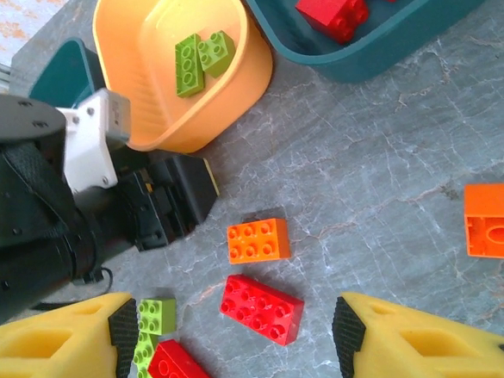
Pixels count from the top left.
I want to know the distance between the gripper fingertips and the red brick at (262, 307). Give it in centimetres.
17.6 centimetres
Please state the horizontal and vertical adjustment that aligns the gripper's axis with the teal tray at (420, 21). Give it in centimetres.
right 11.0 centimetres, up 7.2 centimetres
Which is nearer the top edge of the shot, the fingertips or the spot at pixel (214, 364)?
the fingertips
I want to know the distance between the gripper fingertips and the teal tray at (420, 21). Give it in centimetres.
20.0 centimetres
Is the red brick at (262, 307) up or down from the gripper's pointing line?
down
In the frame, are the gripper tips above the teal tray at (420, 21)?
no
